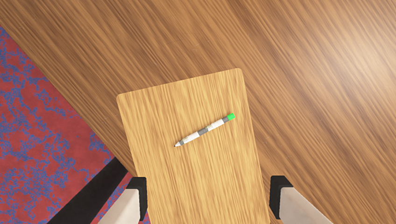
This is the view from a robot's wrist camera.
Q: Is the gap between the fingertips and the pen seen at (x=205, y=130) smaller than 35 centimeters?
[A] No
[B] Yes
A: [B]
